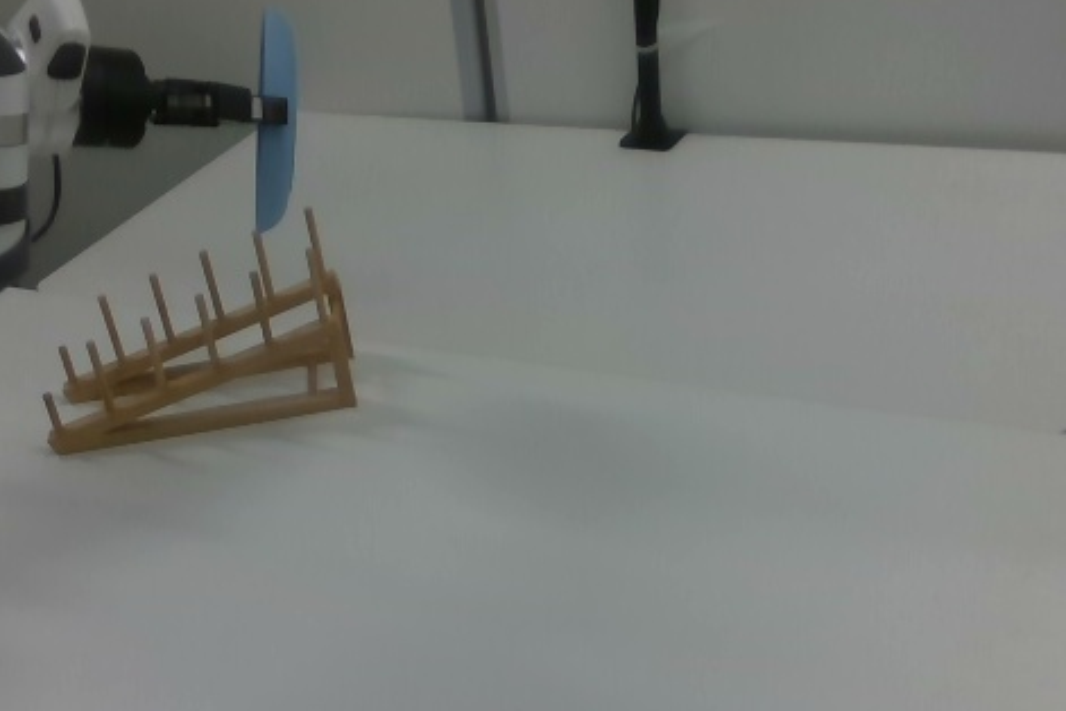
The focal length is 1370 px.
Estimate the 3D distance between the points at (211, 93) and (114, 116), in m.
0.074
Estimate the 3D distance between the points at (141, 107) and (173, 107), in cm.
2.4
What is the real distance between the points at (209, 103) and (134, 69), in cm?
6.1
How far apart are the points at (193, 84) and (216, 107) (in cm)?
4.5
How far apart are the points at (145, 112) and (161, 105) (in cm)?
1.3
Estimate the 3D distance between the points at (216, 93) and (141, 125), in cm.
6.2
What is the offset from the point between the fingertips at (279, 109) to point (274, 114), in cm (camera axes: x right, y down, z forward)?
-0.1, 0.8, -1.9
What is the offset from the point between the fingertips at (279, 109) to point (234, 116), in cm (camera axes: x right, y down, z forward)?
-2.7, 2.1, -6.8
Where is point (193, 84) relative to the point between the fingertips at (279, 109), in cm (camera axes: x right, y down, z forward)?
-5.9, -0.5, -6.3
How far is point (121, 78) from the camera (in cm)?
102.7
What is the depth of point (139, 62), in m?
1.041
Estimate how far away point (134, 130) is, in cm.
104.6
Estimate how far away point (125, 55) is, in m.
1.040
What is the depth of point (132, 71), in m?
1.034
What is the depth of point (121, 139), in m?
1.049
